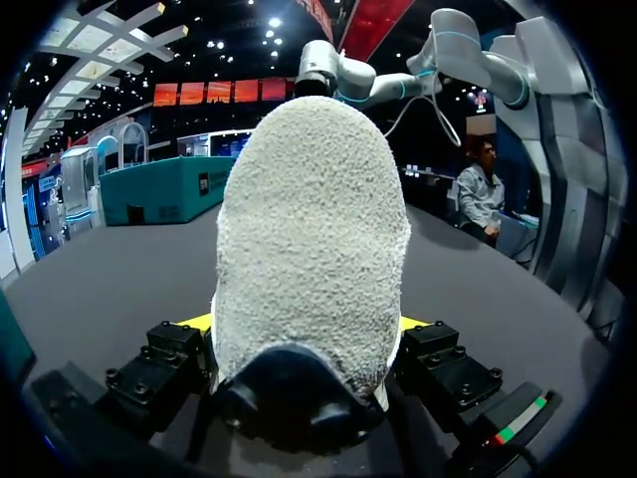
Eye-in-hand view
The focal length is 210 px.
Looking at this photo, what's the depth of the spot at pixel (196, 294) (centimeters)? 17.8 cm
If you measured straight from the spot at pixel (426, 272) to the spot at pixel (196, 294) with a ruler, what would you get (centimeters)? 25.6 cm
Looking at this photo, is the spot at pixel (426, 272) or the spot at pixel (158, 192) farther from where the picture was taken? The spot at pixel (158, 192)
